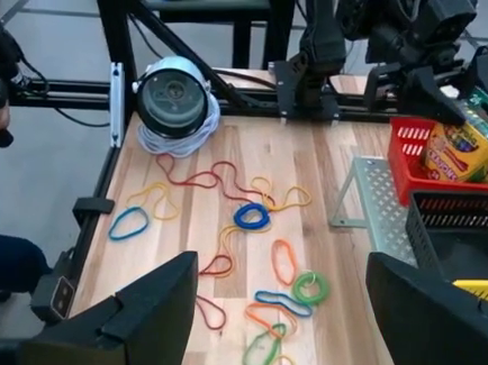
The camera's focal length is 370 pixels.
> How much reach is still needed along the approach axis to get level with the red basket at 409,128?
383 mm
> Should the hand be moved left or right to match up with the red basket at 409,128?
Right
